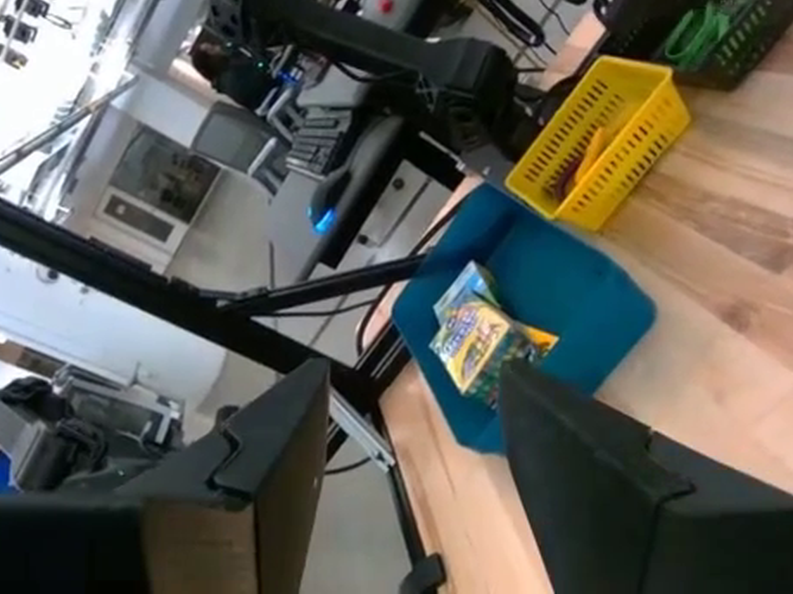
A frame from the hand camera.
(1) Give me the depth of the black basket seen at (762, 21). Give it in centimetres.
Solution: 43.1 centimetres
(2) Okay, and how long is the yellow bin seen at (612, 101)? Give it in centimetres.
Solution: 17.6 centimetres
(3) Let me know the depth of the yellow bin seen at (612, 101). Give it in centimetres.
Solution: 56.3 centimetres
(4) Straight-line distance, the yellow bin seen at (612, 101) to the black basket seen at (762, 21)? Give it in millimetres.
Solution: 146 millimetres
